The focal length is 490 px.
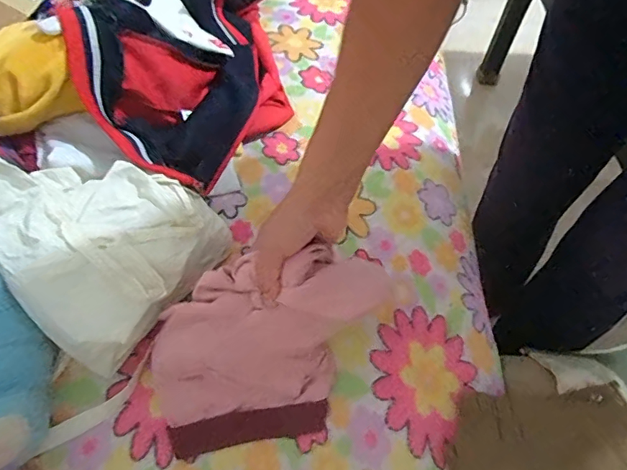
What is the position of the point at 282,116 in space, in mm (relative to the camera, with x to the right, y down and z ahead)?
(-46, -174, 717)

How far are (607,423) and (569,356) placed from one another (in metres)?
0.12

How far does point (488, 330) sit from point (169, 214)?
0.39 m

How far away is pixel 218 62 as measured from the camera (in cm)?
70.3

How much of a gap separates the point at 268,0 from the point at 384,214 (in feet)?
1.69

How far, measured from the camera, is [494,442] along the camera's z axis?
1.547ft

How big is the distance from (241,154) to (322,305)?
1.033 feet

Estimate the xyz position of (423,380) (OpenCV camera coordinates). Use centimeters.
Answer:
(11.8, 15.5, 51.6)

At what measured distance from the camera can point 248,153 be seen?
0.69m

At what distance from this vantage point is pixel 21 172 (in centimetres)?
49.2

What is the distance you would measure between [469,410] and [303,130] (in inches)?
17.20

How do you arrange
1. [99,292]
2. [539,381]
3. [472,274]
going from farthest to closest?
[472,274]
[539,381]
[99,292]

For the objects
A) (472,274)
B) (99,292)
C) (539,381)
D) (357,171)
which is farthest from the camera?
(472,274)

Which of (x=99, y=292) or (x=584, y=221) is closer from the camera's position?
(x=99, y=292)

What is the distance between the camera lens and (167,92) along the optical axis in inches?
24.29

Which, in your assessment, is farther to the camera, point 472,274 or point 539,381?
point 472,274

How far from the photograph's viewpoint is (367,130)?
0.39 meters

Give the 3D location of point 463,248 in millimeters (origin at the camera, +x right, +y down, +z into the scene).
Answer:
(196, 17, 633)

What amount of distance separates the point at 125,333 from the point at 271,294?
0.14 metres

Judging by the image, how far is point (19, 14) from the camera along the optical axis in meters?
0.72

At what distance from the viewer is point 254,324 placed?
472mm

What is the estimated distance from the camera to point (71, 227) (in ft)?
1.57

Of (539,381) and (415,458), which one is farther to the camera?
(539,381)
